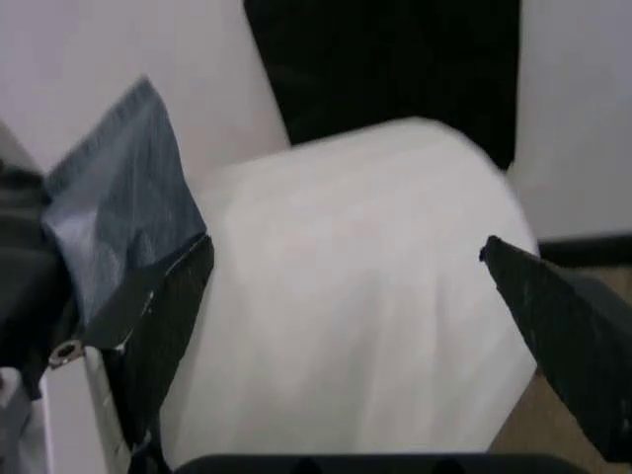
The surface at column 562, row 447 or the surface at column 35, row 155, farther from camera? the surface at column 35, row 155
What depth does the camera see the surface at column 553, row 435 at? approximately 419 mm
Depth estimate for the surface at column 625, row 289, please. approximately 476 mm
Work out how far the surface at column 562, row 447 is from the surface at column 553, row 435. approximately 13 mm
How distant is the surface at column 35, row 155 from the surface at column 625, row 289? approximately 1128 mm
